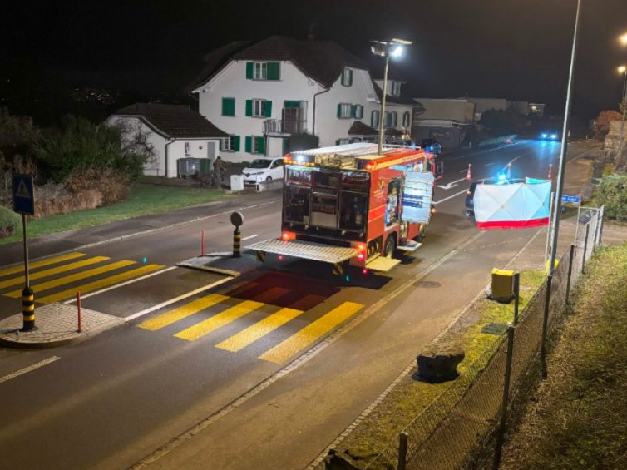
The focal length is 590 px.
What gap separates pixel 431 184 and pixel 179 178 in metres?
22.7

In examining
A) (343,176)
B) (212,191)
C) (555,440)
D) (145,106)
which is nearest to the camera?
(555,440)

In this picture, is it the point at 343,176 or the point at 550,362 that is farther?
the point at 343,176

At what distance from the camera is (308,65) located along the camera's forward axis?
1833 inches

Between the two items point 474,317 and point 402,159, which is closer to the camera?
point 474,317

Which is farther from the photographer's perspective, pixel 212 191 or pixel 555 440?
pixel 212 191

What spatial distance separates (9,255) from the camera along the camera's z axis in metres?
18.5

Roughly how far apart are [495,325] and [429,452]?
743cm

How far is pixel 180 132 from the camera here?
3844 cm

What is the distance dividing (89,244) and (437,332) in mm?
12873

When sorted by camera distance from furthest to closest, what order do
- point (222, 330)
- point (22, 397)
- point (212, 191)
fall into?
point (212, 191), point (222, 330), point (22, 397)

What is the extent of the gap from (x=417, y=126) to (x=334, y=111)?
24.3m

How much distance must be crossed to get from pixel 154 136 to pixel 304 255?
2462 cm

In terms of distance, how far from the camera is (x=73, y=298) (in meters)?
14.7

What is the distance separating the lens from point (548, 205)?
17462 mm

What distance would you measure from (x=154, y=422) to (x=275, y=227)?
583 inches

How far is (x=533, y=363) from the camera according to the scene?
966cm

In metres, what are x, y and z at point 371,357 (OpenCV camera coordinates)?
(1.15, 2.43, 11.72)

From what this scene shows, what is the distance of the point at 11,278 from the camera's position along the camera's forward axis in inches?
640

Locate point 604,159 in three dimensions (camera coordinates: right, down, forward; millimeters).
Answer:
(22873, -5965, 45507)

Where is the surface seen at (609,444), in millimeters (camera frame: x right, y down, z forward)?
(3414, 2409, 6761)

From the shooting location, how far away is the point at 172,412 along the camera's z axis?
951 cm

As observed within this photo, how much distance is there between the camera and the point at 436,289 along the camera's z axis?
53.3 ft
